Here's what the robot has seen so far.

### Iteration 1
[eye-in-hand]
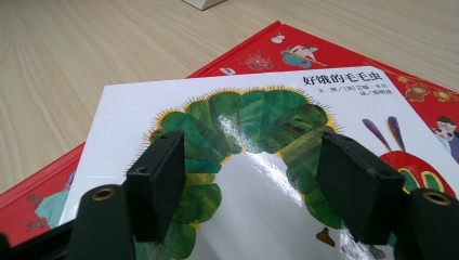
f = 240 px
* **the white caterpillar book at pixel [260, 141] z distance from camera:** 0.119 m

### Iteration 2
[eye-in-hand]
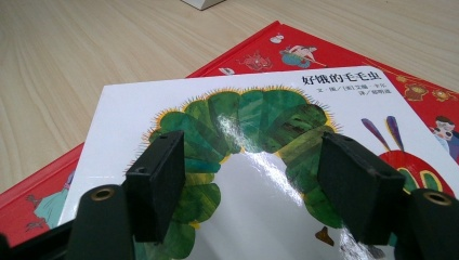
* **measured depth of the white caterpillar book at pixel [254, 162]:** 0.112 m
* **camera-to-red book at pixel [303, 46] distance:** 0.192 m
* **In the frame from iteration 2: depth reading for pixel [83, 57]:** 0.210 m
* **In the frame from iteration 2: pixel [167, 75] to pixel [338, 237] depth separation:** 0.100 m
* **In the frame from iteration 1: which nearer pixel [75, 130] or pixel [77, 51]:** pixel [75, 130]
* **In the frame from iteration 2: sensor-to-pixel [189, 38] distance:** 0.224 m
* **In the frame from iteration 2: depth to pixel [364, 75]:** 0.150 m
